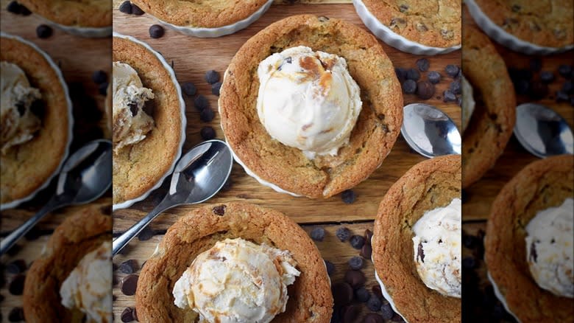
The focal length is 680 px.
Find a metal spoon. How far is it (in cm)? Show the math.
Position in the image: (188, 183)
Opposite edges: (112, 252), (228, 147)
Size in the image = sqrt((228 - 112)^2 + (252 - 147)^2) = 156 px
Actual size ≈ 10.1 cm
Depth = focal length * actual size / size in the image = 680 * 10.1 / 156 = 44.0 cm
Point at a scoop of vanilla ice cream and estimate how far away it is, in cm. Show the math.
Position in the image: (308, 100)
Opposite edges: (273, 54), (342, 144)
Size in the image = sqrt((342 - 273)^2 + (144 - 54)^2) = 113 px
Actual size ≈ 7.0 cm
Depth = focal length * actual size / size in the image = 680 * 7.0 / 113 = 42.1 cm
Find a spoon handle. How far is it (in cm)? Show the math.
Position in the image: (137, 228)
Opposite edges: (112, 250), (168, 204)
Size in the image = sqrt((168 - 112)^2 + (250 - 204)^2) = 72 px
Actual size ≈ 4.6 cm
Depth = focal length * actual size / size in the image = 680 * 4.6 / 72 = 43.4 cm
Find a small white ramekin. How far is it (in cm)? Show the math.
Position in the image: (181, 131)
Opposite edges: (147, 196), (162, 56)
Size in the image = sqrt((162 - 147)^2 + (196 - 56)^2) = 141 px
Actual size ≈ 8.8 cm
Depth = focal length * actual size / size in the image = 680 * 8.8 / 141 = 42.4 cm
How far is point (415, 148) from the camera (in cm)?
45.5
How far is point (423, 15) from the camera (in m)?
0.452
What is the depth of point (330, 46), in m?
0.445
